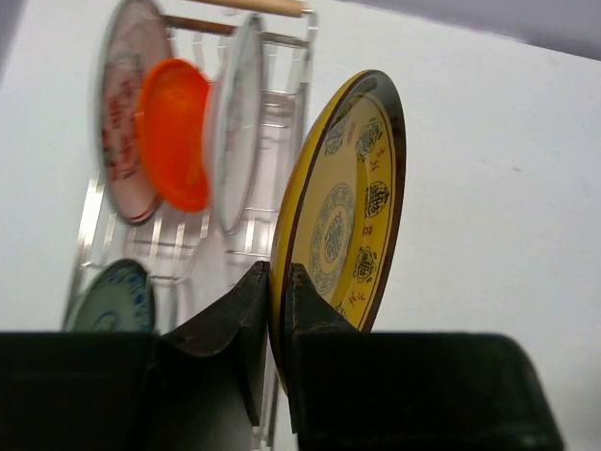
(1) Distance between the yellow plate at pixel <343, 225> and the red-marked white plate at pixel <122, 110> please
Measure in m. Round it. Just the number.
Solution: 0.24
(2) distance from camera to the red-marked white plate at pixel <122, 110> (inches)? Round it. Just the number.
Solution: 13
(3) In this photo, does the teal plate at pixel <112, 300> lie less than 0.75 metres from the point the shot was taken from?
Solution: Yes
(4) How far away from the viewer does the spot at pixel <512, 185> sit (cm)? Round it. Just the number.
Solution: 54
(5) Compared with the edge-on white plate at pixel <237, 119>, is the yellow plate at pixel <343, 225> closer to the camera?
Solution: Yes
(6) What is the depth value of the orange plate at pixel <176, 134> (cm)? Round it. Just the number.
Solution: 37
